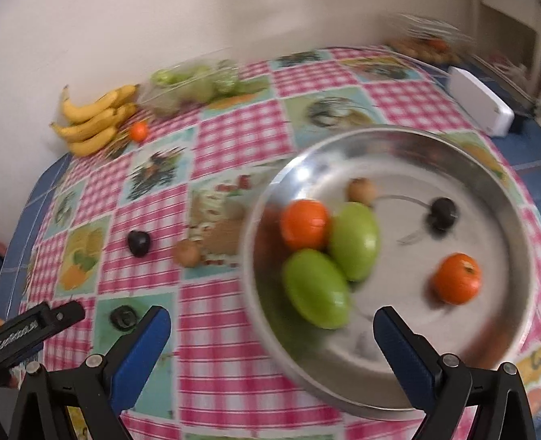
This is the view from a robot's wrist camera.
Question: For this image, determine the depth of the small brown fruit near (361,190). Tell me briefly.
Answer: 7.4 in from the camera.

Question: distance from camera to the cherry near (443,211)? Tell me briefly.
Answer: I'd say 6.3 in.

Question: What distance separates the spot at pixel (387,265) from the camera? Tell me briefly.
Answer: Maybe 6.7 in.

